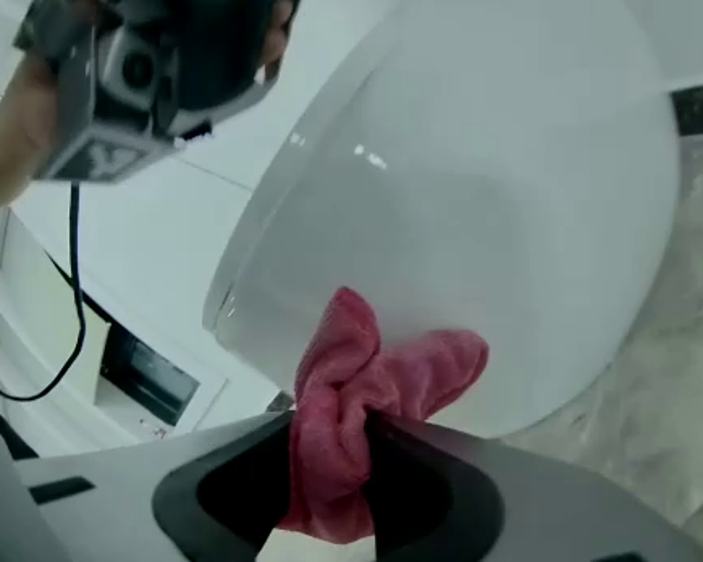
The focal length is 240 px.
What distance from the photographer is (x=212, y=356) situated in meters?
0.99

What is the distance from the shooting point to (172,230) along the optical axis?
2.843 feet

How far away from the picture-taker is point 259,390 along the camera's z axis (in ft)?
3.41

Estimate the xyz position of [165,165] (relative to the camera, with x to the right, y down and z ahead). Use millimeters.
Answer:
(-763, -499, 811)

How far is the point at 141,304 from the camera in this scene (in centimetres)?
90.6

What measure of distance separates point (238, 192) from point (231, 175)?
77 mm

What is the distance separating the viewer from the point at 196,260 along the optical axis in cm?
90.1

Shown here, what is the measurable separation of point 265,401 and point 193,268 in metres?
0.70

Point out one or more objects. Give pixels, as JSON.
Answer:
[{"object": "toilet", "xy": [508, 133]}]

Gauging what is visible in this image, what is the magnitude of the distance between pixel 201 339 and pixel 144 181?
2.474ft

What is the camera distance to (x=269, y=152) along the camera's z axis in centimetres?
84.5

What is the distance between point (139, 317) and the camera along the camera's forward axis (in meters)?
0.92

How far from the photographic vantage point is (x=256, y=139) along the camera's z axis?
2.723 ft

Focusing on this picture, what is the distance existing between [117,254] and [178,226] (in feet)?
1.26

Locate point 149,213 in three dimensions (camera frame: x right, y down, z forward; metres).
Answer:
(-0.861, -0.305, 0.841)
